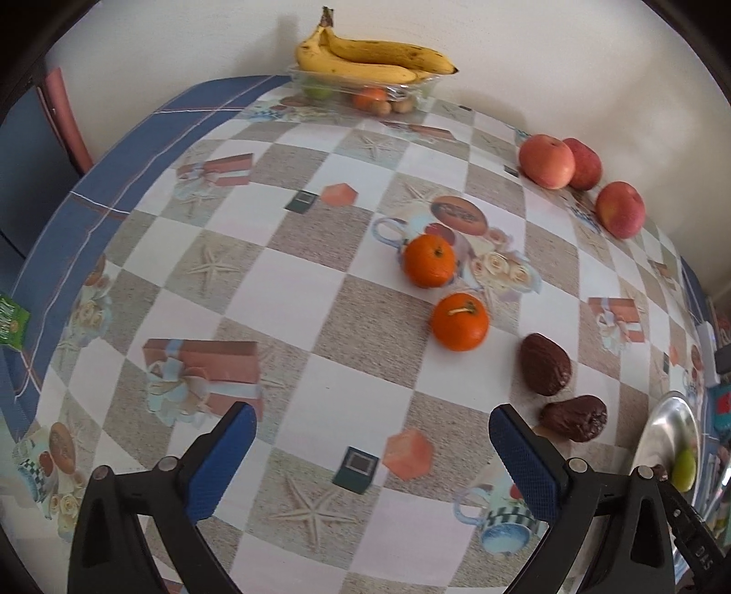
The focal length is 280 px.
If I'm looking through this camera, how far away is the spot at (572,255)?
Approximately 222 mm.
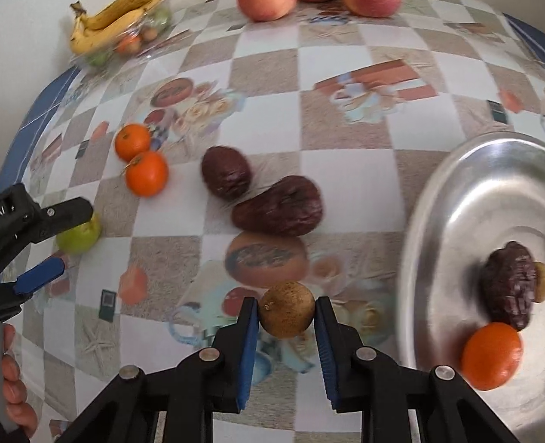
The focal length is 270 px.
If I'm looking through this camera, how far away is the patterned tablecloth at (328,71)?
Approximately 202 mm.
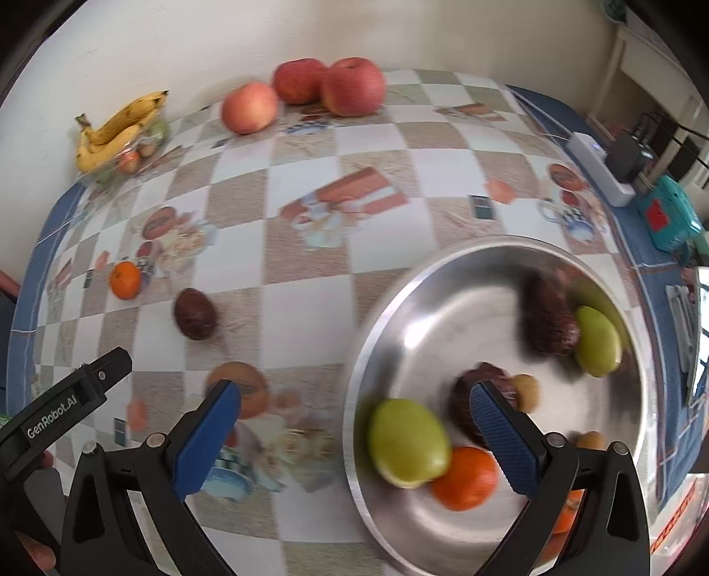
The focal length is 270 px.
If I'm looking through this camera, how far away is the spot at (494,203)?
Approximately 204 mm.
